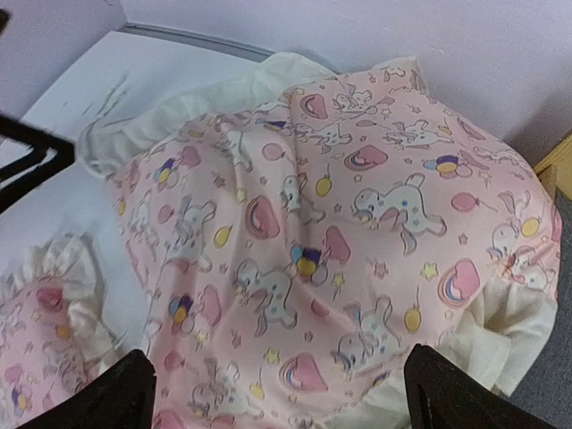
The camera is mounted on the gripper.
the depth at the spot at (451,154)?
(A) 0.330 m
(B) 0.125 m
(C) 0.203 m
(C) 0.203 m
Where along the depth axis is the spot at (191,373), counting from the camera?
(A) 0.381 m
(B) 0.204 m
(B) 0.204 m
what depth is the spot at (290,242) at
(A) 0.110 m
(B) 0.053 m
(C) 0.225 m
(D) 0.026 m
(C) 0.225 m
